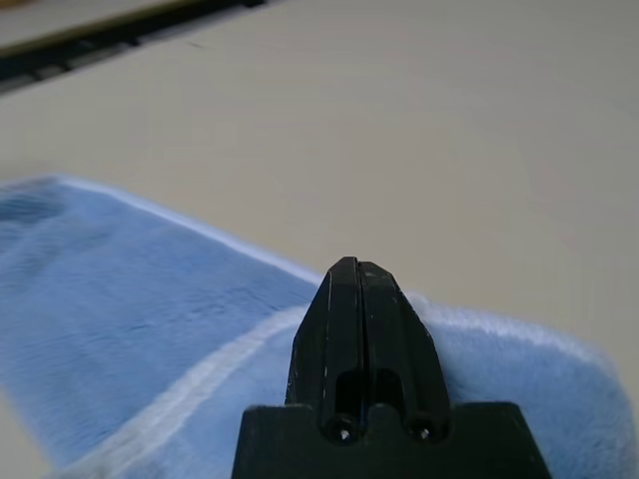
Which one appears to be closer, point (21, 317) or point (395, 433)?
point (395, 433)

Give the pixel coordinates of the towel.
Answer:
(119,298)

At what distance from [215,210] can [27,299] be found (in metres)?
0.102

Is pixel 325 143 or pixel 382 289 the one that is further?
pixel 325 143

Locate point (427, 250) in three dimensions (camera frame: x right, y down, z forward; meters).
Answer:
(0.054, 0.005, 0.186)

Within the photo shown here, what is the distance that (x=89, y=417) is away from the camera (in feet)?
0.473

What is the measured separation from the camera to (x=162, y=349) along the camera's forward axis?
0.161 metres

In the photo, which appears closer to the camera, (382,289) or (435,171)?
(382,289)

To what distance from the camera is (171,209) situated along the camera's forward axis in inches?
9.07

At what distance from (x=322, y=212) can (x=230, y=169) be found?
79 millimetres

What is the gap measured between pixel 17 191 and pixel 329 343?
246mm

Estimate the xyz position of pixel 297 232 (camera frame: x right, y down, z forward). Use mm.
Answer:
(-9, -4, 204)

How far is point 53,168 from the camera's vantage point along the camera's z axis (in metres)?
0.294

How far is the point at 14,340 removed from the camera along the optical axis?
0.571 feet

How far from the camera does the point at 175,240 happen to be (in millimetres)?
208

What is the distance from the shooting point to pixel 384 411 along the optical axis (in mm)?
66

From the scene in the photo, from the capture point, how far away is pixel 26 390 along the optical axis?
0.157 m
